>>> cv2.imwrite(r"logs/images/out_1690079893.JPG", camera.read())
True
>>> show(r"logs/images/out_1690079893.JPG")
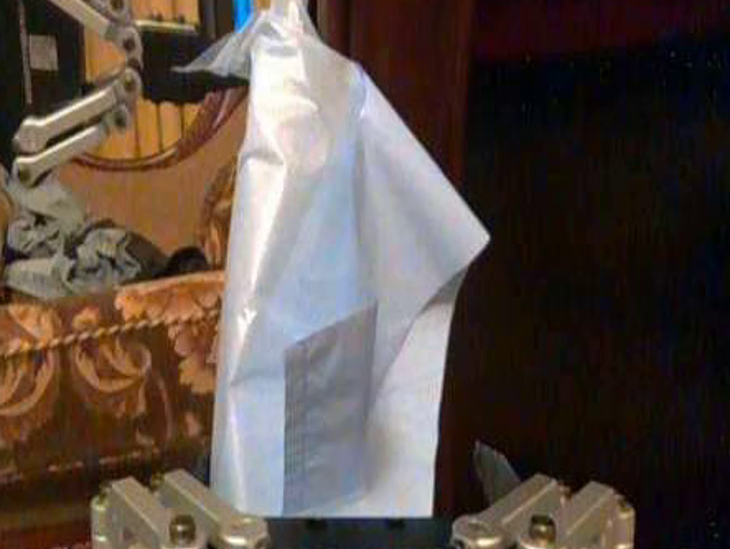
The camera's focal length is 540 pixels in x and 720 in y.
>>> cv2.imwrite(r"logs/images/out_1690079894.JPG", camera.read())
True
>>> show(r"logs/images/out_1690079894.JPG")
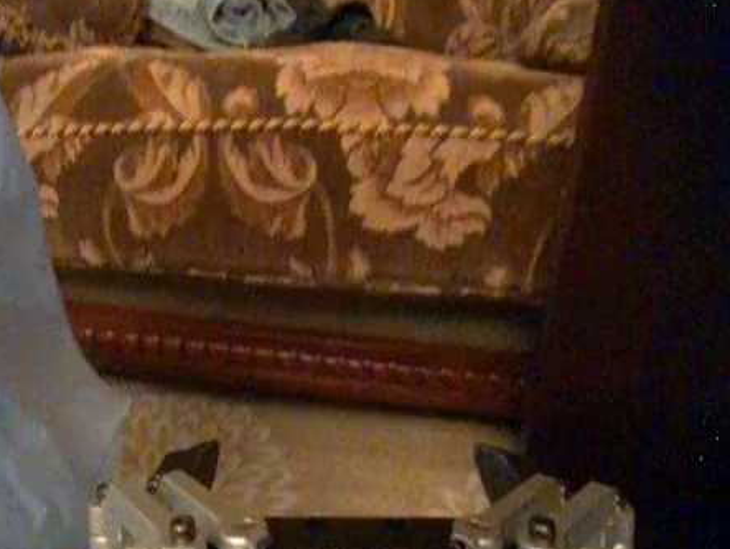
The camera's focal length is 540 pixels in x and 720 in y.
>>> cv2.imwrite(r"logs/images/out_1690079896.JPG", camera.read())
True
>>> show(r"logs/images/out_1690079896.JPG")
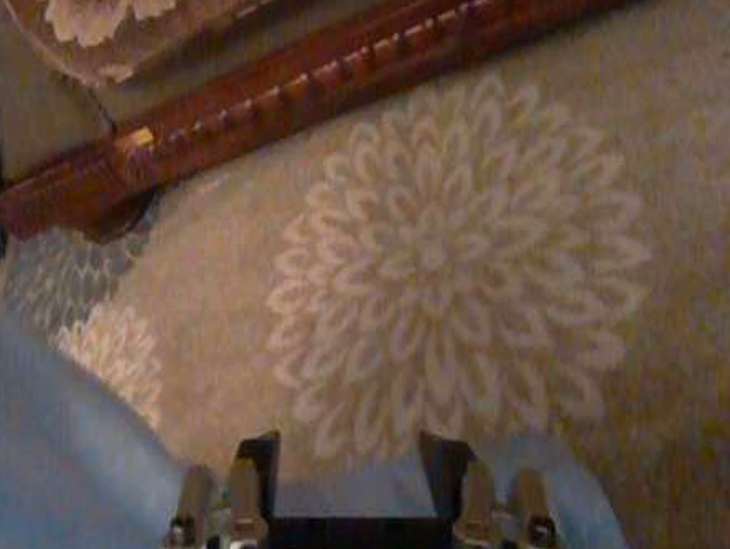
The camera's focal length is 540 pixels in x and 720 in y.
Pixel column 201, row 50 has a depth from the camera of 65.0 cm.
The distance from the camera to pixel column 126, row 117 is 71.5 cm.
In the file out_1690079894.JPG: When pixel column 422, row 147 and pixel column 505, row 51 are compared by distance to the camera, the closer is pixel column 422, row 147.
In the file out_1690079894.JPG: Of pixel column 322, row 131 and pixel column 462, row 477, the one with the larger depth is pixel column 462, row 477.
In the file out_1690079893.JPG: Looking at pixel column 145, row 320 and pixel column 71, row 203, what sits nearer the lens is pixel column 145, row 320.
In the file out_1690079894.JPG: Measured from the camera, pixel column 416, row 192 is 71.4 cm away.
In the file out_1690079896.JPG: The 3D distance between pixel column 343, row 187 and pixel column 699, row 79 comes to 42.1 cm.
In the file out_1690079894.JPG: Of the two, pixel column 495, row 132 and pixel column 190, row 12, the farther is pixel column 190, row 12.
